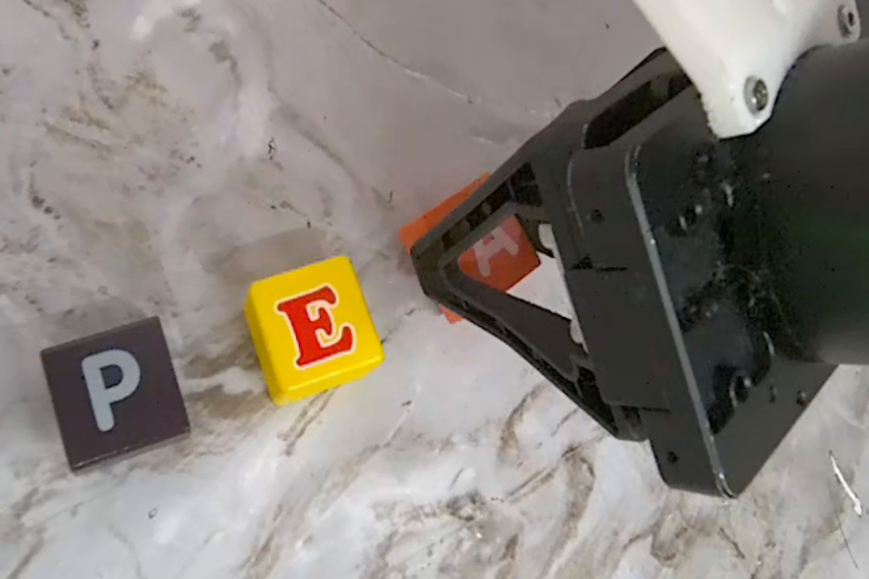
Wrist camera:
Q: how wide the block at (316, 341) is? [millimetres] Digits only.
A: 31
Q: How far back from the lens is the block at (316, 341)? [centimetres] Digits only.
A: 22.7
